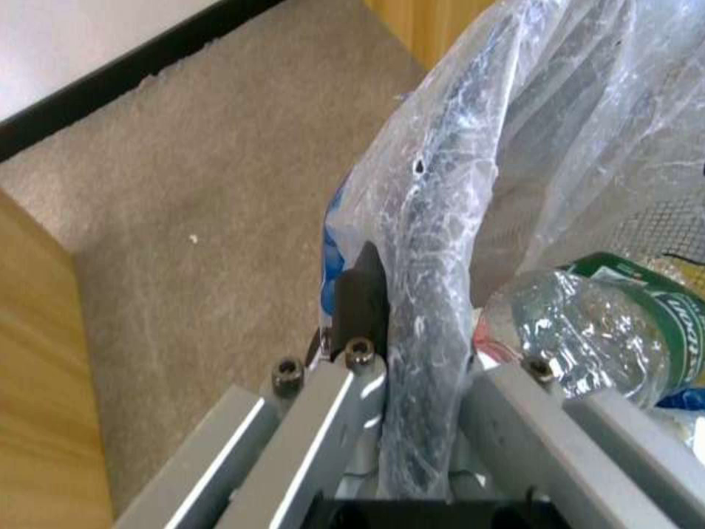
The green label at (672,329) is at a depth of 0.146 meters.
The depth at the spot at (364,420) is 0.094 meters.
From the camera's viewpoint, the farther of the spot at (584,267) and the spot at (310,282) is the spot at (310,282).
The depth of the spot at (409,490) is 0.092 meters.
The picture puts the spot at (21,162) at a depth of 0.648 meters.
